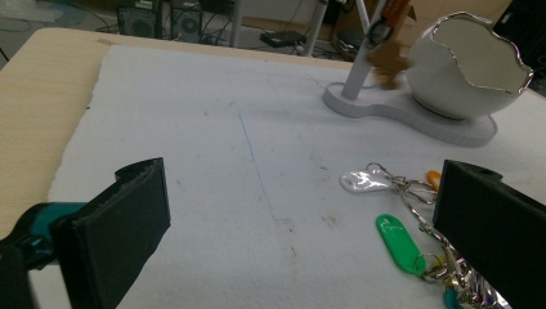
(1) What is the depth value of point 259,210?
Solution: 7.8 inches
(2) Tell me how far into the scene point 381,234 sits, measured from the camera.
Solution: 8.1 inches
(3) How far from the camera would you say point 4,160 is?
Solution: 8.0 inches
(4) Work out how far point 520,144 is from the camera's viewpoint.
Solution: 15.2 inches
(5) What's the distance to point 189,197 from the camera position?
Solution: 7.6 inches
